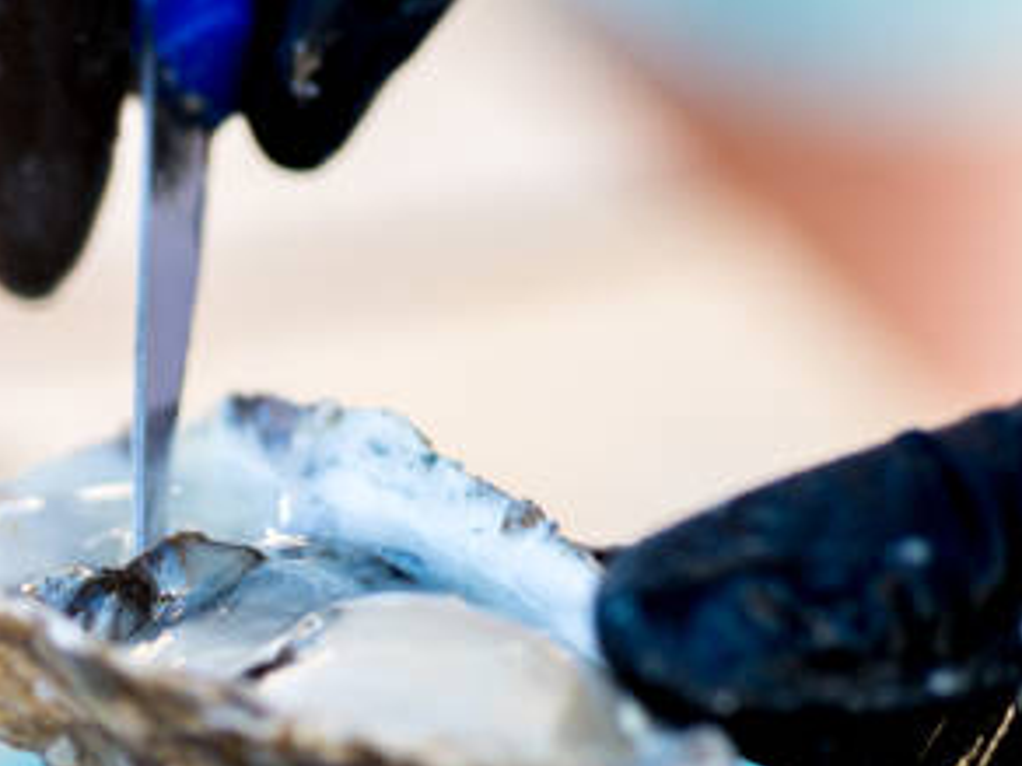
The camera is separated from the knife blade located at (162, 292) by 32.2 cm.
